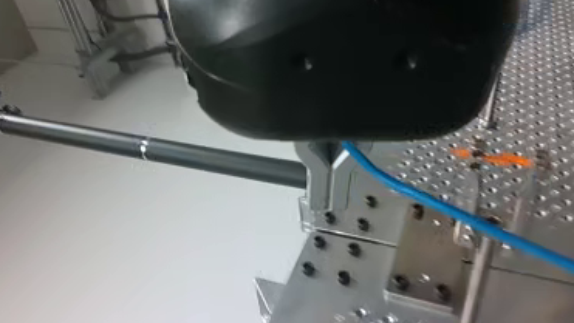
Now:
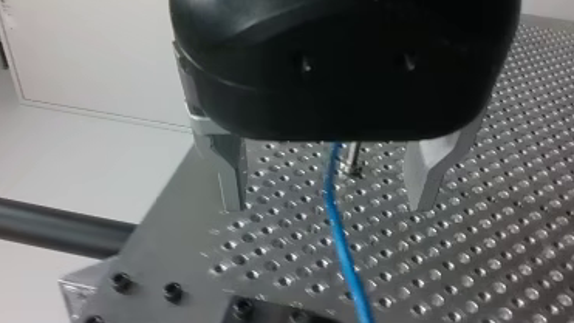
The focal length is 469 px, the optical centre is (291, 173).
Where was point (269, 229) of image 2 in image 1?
[428, 166]
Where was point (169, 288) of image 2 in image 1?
[367, 198]
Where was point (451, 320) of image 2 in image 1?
[564, 220]
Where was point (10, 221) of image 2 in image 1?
[255, 167]
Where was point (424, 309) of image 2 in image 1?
[544, 214]
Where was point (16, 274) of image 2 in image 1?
[205, 230]
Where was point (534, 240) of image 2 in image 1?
out of view
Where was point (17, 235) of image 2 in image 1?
[260, 176]
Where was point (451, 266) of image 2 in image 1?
[568, 188]
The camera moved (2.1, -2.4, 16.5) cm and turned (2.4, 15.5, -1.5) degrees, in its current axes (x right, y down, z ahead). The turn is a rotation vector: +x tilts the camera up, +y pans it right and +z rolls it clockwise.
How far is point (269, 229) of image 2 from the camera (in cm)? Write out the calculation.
In image 1: (428, 166)
Lens distortion: small
Corrected for the turn = (428, 166) rotated by (-2.4, -15.5, 1.5) degrees = (297, 187)
Disparity in y = 187 - 229 = -42 px
Pixels from centre = 187 - 173 = 14 px
Depth = (focal length * move down - pixels from centre * move ahead) / disparity = (469 * (-2.4) - 14 * 16.5) / (-42) = (-1125.6 - 231) / (-42) = -1356.6 / (-42) = 32.3 cm
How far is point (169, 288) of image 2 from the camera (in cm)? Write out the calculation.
In image 1: (367, 198)
Lens distortion: small
Corrected for the turn = (367, 198) rotated by (-2.4, -15.5, 1.5) degrees = (238, 218)
Disparity in y = 218 - 288 = -70 px
Pixels from centre = 218 - 173 = 45 px
Depth = (focal length * move down - pixels from centre * move ahead) / disparity = (469 * (-2.4) - 45 * 16.5) / (-70) = (-1125.6 - 742.5) / (-70) = -1868.1 / (-70) = 26.7 cm
